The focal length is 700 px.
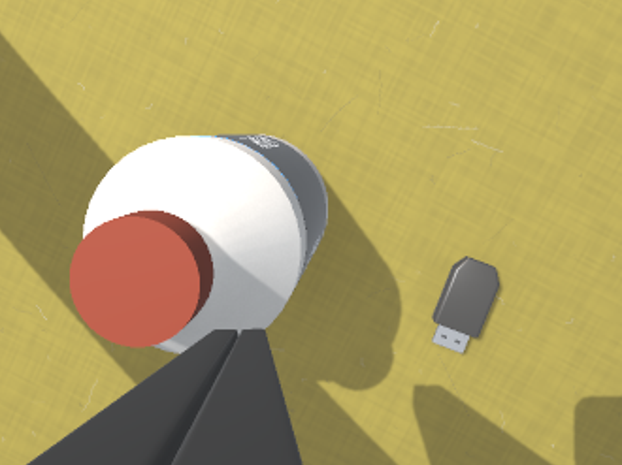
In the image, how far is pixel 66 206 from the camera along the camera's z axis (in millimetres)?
319

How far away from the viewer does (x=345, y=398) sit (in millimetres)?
319

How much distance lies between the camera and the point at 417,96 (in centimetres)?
29.6

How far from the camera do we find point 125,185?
0.189m

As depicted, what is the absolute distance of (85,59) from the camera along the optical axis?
30.8 cm

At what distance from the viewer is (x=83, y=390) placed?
0.331 metres

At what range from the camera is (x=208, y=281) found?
0.165 metres
